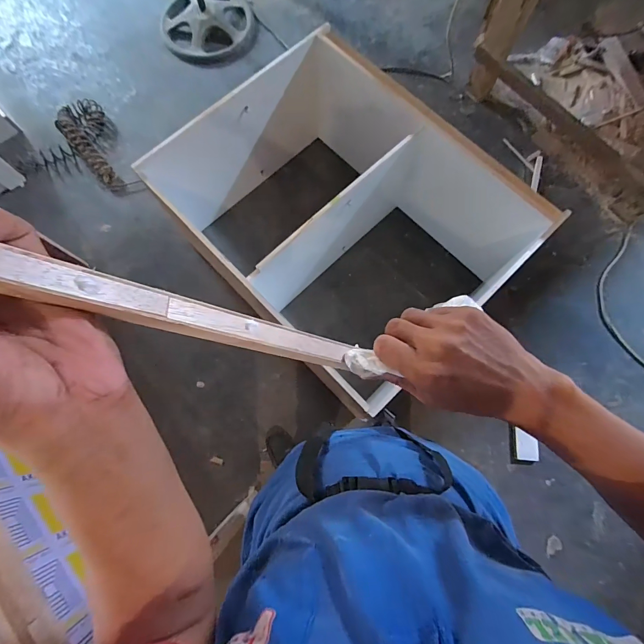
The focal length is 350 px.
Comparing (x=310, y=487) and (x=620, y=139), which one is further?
(x=620, y=139)

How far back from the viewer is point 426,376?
26.8 centimetres

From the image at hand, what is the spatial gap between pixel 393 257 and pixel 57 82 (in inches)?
70.65

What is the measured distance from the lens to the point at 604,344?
54.11 inches

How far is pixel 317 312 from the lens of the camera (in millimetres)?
1533

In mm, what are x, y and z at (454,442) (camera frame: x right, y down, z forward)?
(532, 484, 1419)

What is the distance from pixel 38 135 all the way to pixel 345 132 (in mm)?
1349

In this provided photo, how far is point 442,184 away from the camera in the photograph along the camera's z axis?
1.289 metres

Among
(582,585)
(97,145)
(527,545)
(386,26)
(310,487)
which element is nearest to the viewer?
(310,487)

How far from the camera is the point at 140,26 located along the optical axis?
5.809ft

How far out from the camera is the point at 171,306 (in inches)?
8.40

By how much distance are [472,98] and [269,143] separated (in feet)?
3.308

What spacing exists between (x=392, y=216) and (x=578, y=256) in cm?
82.5

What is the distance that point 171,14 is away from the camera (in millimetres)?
1695

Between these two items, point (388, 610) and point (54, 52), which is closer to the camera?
point (388, 610)

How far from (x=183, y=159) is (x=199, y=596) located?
1.211m

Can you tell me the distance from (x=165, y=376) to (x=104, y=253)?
685mm

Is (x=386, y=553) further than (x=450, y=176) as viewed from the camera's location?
No

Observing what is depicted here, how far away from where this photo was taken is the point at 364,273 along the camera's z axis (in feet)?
5.064

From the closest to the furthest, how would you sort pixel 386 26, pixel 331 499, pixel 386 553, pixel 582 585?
pixel 386 553 → pixel 331 499 → pixel 582 585 → pixel 386 26

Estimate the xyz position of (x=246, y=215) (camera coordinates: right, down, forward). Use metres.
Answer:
(-0.341, -0.485, 1.600)

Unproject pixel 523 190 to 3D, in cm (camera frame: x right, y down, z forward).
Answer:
(61.5, -40.1, 107.3)

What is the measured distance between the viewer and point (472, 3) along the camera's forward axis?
1.837 m
